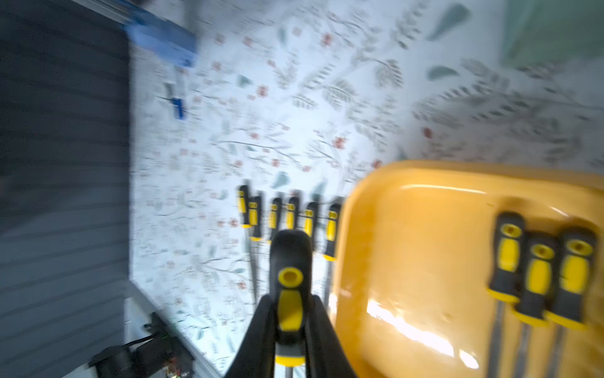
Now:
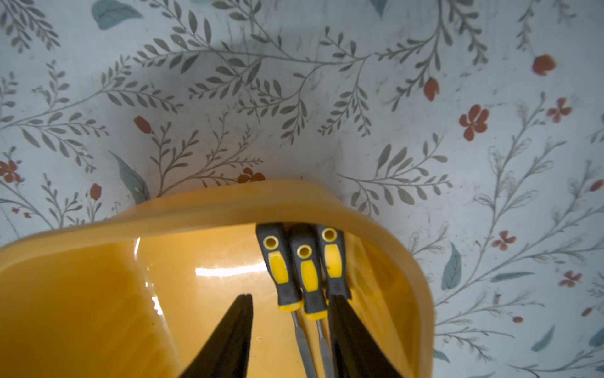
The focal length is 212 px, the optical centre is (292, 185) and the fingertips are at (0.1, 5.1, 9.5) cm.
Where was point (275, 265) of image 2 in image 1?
[505, 251]
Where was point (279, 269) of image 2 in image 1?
[508, 257]
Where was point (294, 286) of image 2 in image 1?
[516, 279]
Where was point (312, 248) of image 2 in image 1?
[554, 252]
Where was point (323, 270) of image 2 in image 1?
[554, 281]
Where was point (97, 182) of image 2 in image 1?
[381, 159]
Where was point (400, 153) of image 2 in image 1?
out of view
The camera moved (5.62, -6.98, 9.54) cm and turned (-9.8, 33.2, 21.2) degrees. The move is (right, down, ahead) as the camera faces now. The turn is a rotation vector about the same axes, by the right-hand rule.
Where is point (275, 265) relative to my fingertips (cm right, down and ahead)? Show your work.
Match in image 1: (505, 251)
Lens distortion: small
With the camera's turn undone = (505, 251) rotated by (9.8, -33.2, -21.2) degrees = (338, 161)
Shift in y = 161 − 265 = -104 px
Pixels from centre = 161 − 185 = -24 px
Depth = (focal length × move down − pixels from centre × move ahead) / shift = (212 × (-6.98) − (-24) × 9.54) / (-104) = (-1479.76 − (-228.96)) / (-104) = -1250.8 / (-104) = 12.0 cm
Right of the camera ≈ -1.0 cm
Down from the camera ≈ 4.2 cm
From the fingertips = (right, down, depth) − fingertips = (-1.0, 4.2, 12.0) − (0.1, 5.1, 9.5) = (-1.1, -0.9, 2.5) cm
If I closed now, would that point be between the fingertips? no
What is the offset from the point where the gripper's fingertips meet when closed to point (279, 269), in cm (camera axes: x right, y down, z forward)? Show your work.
Match in image 1: (508, 257)
Lens distortion: small
With the camera's turn undone = (508, 257) rotated by (9.8, -33.2, -21.2) degrees = (340, 165)
Shift in y = 165 − 269 = -104 px
Pixels from centre = 165 − 185 = -20 px
Depth = (focal length × move down − pixels from centre × move ahead) / shift = (212 × (-6.98) − (-20) × 9.54) / (-104) = (-1479.76 − (-190.8)) / (-104) = -1288.96 / (-104) = 12.4 cm
Right of the camera ≈ -0.8 cm
Down from the camera ≈ 4.6 cm
From the fingertips = (right, down, depth) − fingertips = (-0.8, 4.6, 12.4) − (0.1, 5.1, 9.5) = (-0.9, -0.5, 2.9) cm
If I closed now, would that point be between the fingertips? no
